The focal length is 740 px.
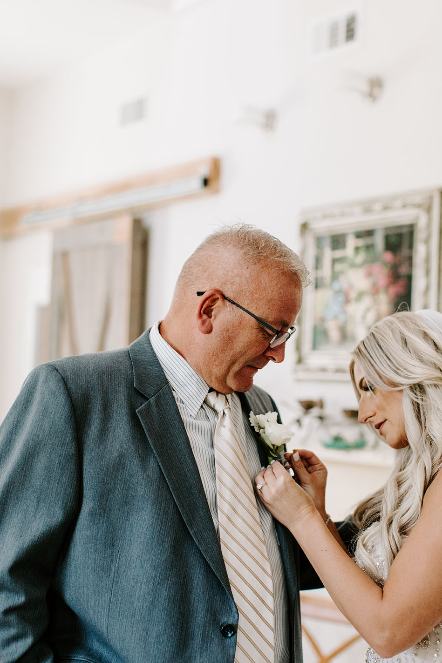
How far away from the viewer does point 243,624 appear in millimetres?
1667

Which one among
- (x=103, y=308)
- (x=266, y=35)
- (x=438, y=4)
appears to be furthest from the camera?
(x=103, y=308)

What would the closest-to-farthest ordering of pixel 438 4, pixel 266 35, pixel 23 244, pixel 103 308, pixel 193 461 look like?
pixel 193 461
pixel 438 4
pixel 266 35
pixel 103 308
pixel 23 244

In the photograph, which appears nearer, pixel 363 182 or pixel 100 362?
pixel 100 362

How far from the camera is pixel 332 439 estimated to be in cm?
392

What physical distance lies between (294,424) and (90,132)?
127 inches

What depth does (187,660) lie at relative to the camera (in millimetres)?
1542

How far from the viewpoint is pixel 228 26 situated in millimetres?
4898

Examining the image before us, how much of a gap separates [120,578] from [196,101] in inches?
164

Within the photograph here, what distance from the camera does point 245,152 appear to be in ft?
15.5

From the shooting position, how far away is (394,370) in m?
1.92

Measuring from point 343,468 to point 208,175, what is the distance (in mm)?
2085

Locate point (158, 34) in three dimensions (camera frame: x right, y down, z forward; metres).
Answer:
(-0.47, -2.22, 5.51)

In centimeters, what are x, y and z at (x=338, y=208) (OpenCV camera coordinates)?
(65, -68, 409)

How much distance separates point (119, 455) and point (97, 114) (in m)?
4.94

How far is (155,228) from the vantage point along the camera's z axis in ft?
17.8

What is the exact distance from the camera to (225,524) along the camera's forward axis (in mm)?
1693

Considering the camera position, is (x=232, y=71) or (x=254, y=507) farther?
(x=232, y=71)

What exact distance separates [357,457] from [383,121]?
5.81ft

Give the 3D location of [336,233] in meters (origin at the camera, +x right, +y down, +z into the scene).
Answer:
(0.64, -0.55, 4.12)

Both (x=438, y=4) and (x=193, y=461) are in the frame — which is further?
(x=438, y=4)

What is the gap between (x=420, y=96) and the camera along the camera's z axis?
12.2 feet

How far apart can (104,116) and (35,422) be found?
15.9 feet
